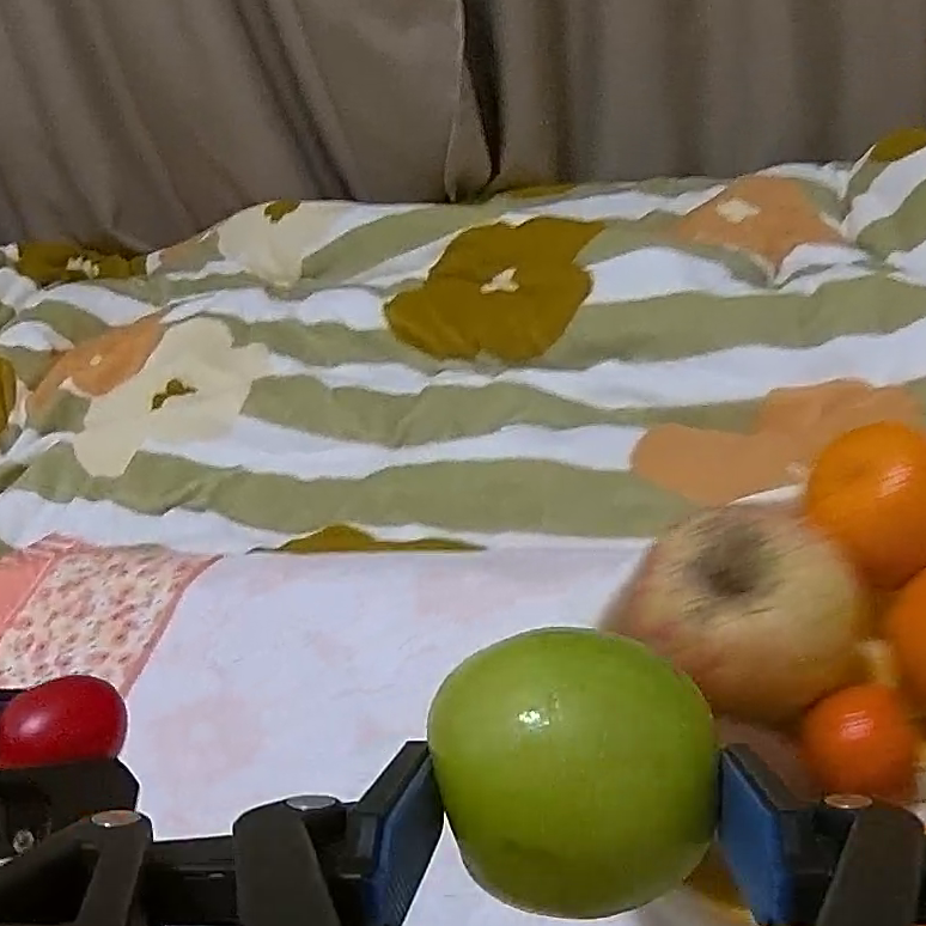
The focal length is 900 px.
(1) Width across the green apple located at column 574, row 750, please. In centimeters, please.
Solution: 4.2
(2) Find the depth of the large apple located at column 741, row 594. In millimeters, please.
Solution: 255
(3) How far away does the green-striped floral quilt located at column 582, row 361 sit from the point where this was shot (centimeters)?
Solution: 84.5
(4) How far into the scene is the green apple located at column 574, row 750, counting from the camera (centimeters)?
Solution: 12.2
